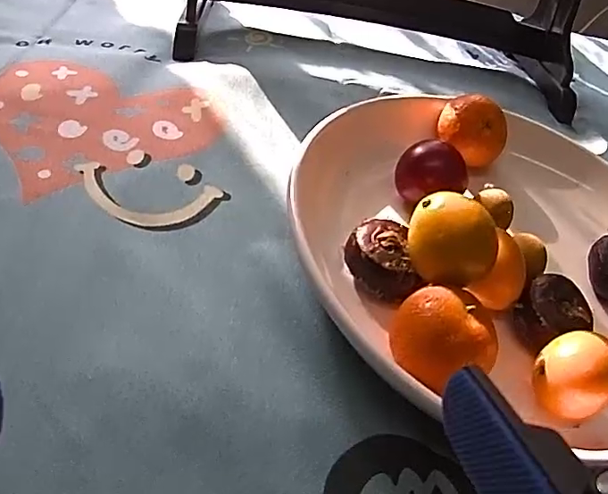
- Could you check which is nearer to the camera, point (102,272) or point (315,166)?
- point (102,272)
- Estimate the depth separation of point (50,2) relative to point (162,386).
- 23.7 centimeters
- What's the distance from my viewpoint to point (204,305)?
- 23.3 centimeters
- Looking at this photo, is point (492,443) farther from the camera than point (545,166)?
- no
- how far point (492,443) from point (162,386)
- 13.8 centimeters
